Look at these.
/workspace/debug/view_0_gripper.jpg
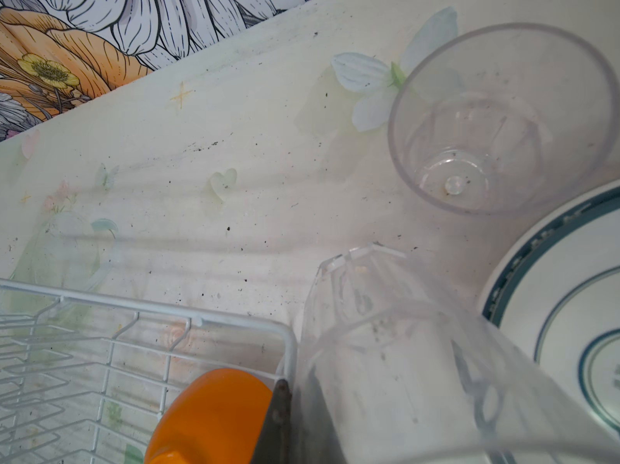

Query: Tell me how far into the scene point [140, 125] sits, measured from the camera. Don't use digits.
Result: Three hundred thirty-nine millimetres
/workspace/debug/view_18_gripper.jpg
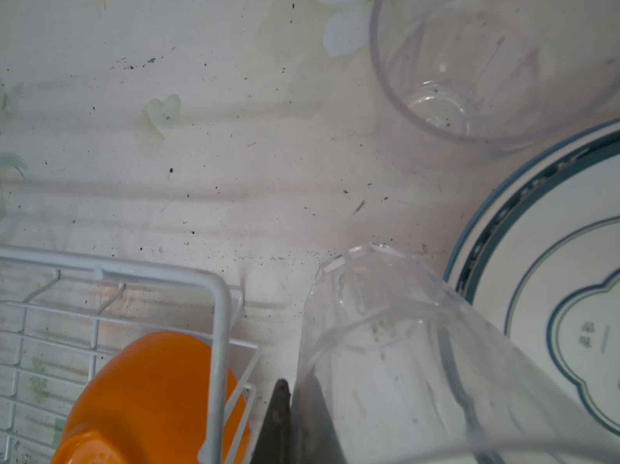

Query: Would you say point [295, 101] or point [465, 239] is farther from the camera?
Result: Point [295, 101]
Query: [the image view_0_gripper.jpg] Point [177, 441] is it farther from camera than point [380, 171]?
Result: No
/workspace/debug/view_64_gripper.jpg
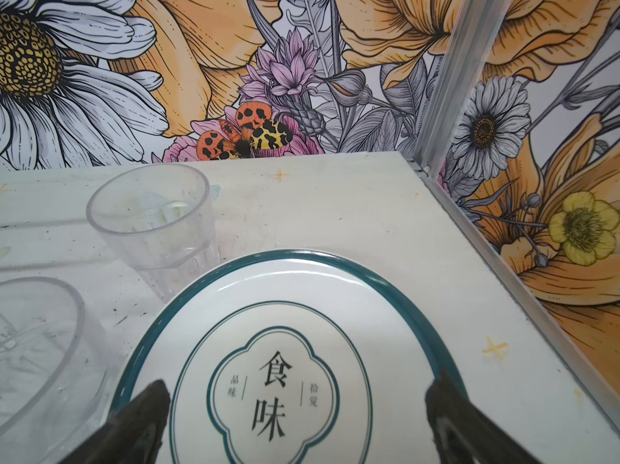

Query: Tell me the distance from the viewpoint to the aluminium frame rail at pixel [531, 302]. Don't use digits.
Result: Three hundred four millimetres
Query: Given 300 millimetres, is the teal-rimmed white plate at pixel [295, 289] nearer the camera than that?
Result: Yes
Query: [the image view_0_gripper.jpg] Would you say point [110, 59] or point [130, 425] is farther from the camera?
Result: Point [110, 59]
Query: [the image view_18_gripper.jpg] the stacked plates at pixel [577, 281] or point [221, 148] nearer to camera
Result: The stacked plates at pixel [577, 281]
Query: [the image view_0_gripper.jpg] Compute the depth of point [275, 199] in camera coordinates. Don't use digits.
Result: Two hundred fifty-two millimetres
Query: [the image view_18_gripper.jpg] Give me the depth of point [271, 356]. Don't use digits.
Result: One hundred eighty-seven millimetres
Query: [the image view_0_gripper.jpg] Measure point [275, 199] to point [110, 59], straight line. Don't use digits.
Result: Three hundred twenty-four millimetres
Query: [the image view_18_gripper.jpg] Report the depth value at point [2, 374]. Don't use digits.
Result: Two hundred thirty-three millimetres
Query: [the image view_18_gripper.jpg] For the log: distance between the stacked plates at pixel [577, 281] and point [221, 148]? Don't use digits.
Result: Two hundred thirty-two millimetres
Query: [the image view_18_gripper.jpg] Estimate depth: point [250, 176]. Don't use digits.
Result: Two hundred two millimetres
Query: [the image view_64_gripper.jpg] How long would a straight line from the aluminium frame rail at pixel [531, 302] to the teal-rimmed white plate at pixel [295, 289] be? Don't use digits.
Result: Two hundred eighty-five millimetres
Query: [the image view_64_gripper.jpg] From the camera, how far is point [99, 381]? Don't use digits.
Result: One hundred twenty-seven millimetres
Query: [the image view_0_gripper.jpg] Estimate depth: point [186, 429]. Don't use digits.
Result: One hundred fifty-six millimetres
